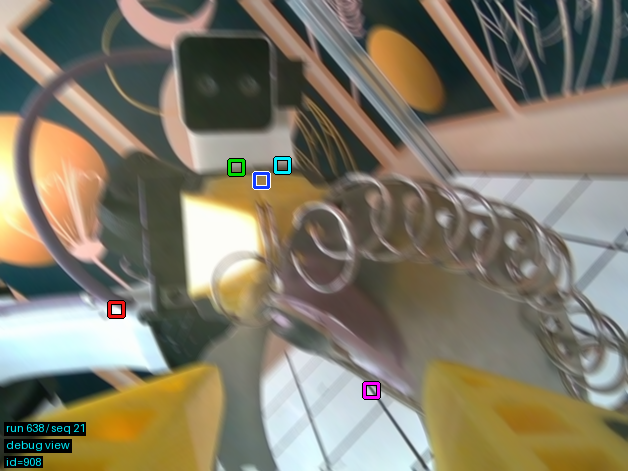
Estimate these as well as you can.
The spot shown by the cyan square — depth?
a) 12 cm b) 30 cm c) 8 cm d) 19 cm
d)
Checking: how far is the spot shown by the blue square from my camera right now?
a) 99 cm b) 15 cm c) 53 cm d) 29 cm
b)
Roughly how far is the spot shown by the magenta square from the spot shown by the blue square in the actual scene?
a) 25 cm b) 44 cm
b)
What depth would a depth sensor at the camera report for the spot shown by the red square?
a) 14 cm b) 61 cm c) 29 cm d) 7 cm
c)
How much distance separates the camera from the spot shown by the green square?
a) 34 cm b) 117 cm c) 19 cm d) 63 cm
c)
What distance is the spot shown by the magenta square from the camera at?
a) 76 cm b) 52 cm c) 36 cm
b)
